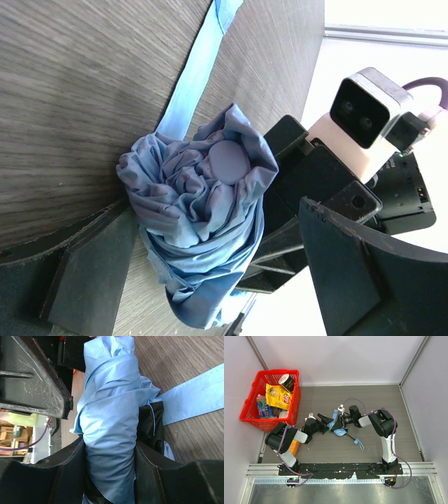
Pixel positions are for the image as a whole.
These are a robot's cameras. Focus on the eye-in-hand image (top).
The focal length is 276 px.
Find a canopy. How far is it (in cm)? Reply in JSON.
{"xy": [203, 209], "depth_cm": 11.5}
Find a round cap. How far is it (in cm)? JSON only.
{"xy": [230, 161], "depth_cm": 11.8}
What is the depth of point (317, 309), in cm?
74.6
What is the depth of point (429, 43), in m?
0.67
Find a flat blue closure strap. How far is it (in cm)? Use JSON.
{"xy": [189, 91], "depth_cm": 17.9}
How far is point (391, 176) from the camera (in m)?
0.23
